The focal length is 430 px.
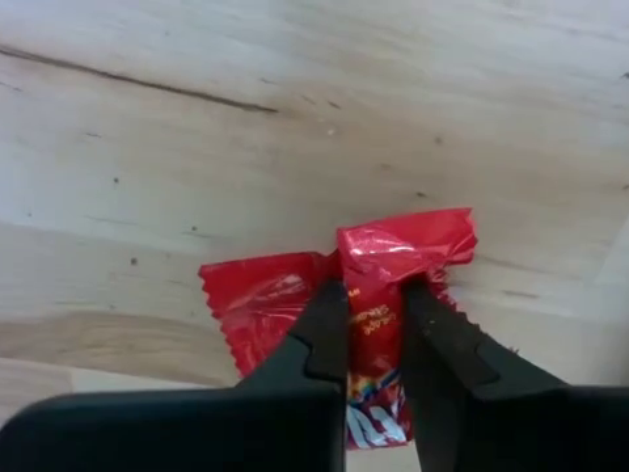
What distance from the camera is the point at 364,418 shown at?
3.43 inches

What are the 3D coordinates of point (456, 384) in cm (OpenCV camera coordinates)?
(2.1, 2.2, 6.2)

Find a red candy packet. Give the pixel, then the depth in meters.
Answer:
(264,315), 0.087 meters

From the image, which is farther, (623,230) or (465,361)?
(623,230)

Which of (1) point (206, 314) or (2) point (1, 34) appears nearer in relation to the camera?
(2) point (1, 34)

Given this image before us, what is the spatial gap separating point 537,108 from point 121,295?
8.8 centimetres

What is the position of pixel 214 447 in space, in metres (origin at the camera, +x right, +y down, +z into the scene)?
(-0.008, 0.017, 0.035)

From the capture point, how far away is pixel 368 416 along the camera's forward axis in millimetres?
87

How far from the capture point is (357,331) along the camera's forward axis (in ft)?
0.25

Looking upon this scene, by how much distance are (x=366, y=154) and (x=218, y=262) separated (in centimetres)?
3.6

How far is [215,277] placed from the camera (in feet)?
0.28

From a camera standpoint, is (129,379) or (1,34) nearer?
(1,34)

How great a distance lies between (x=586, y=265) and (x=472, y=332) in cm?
3.5

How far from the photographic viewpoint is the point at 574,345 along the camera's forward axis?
9.7 centimetres

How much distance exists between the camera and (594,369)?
0.331 feet

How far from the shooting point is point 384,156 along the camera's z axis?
0.255 feet

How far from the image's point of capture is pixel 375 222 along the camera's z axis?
8.2 cm
